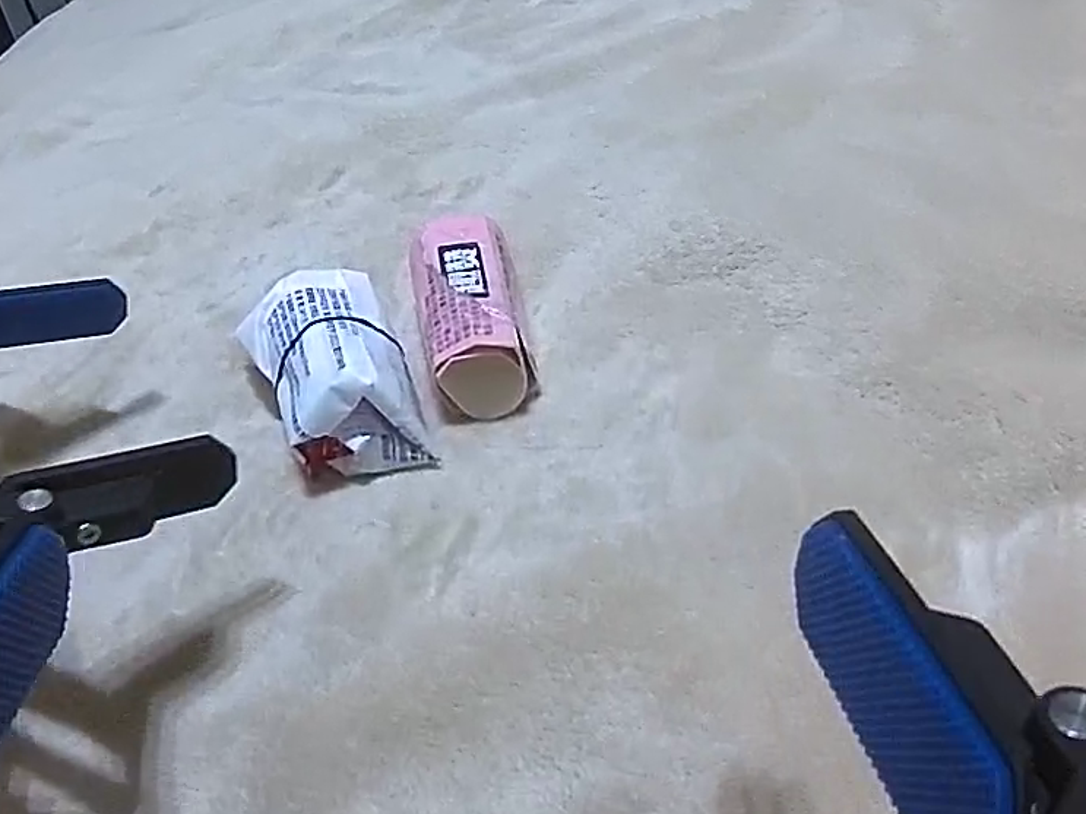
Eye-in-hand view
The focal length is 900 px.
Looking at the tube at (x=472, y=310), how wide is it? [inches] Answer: 1.2 in.
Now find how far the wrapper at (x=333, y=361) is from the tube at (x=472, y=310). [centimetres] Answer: 4.4 cm.
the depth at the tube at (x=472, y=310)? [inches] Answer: 10.2 in.
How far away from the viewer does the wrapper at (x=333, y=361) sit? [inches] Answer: 9.5 in.
